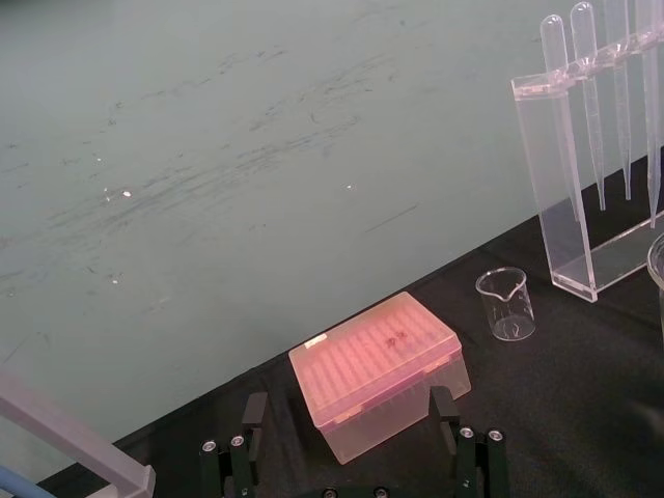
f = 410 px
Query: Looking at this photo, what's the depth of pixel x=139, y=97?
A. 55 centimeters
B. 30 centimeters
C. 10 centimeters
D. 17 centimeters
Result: A
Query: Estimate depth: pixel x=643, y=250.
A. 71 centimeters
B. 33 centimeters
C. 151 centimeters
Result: B
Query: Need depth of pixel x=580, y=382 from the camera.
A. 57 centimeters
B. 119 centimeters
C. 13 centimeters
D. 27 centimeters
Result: D
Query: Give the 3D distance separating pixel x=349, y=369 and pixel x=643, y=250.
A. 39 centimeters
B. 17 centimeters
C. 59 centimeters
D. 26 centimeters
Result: D
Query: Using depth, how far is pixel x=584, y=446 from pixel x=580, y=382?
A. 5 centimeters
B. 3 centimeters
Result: A
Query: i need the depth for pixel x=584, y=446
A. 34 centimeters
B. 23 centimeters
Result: B
